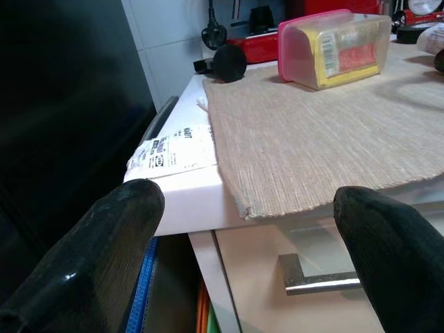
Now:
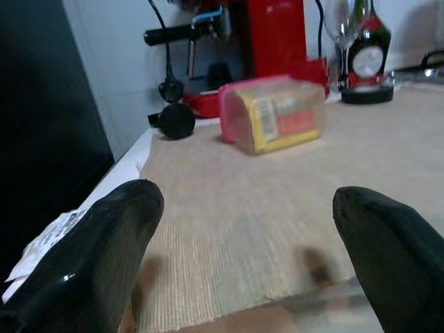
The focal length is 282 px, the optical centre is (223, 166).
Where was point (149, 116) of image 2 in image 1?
[194, 63]
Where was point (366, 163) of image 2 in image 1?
[436, 91]
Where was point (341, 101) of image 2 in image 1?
[396, 41]
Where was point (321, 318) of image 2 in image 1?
hidden
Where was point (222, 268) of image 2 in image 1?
[313, 171]
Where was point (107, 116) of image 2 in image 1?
[148, 66]
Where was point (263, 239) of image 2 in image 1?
[345, 151]
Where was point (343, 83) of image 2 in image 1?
[397, 22]
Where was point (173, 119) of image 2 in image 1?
[229, 60]
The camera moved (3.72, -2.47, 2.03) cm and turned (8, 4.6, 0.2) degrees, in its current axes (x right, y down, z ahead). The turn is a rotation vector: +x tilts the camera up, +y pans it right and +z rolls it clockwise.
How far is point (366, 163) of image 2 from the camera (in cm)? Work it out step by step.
Match in image 1: (436, 91)
Lens distortion: small
Corrected for the turn = (436, 91) rotated by (-8, -4.6, -0.2) degrees = (397, 134)
Parallax in x = 397 - 366 = 31 px
Pixels from centre = 397 - 223 = 174 px
Depth = (focal length * move right - pixels from centre * move ahead) / parallax = (282 * 3.72 - 174 * 2.03) / 31 = (1049.04 - 353.22) / 31 = 695.82 / 31 = 22.4 cm
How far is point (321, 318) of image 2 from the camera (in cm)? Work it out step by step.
Match in image 1: hidden, so can't triangulate
Depth by eye: about 17.4 cm
